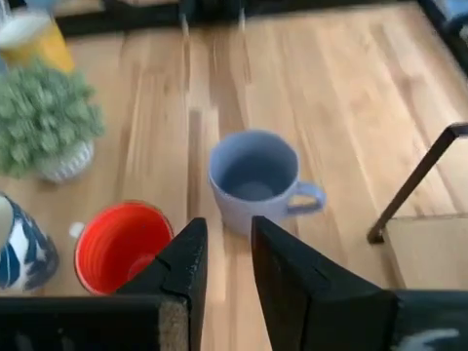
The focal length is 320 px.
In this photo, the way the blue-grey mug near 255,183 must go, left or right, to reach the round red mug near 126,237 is left.
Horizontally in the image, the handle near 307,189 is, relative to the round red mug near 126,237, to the right.
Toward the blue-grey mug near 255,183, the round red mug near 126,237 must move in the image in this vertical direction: up.
